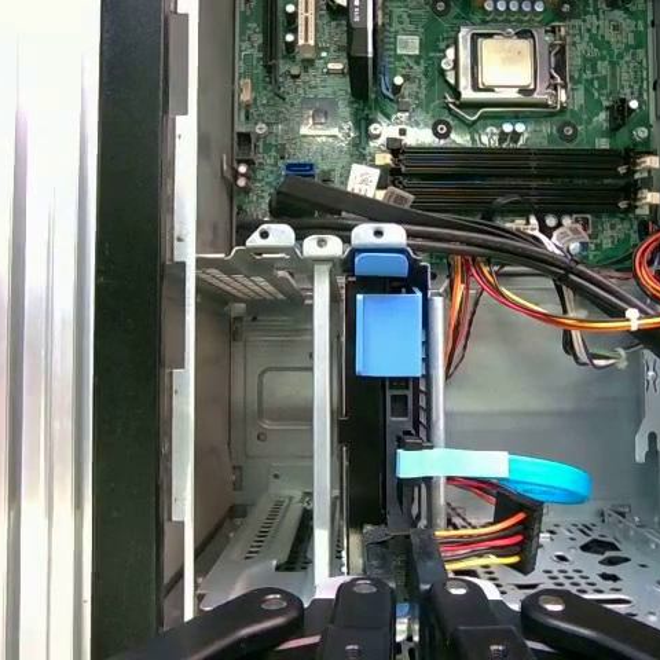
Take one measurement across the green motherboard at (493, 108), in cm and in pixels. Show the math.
Physical size ≈ 24.3 cm
Endpoints: (238, 108), (649, 108)
Size in the image = 649 − 238 = 411 px
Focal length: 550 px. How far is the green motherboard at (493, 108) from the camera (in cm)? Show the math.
Distance from the camera = focal length × physical size ÷ size in the image = 550 × 24.3 ÷ 411 = 32.5 cm
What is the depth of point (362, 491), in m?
0.174
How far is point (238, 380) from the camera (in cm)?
32.0
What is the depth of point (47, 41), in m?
0.330
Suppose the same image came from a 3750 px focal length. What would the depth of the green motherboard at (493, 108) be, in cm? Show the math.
Distance from the camera = focal length × physical size ÷ size in the image = 3750 × 24.3 ÷ 411 = 221.7 cm
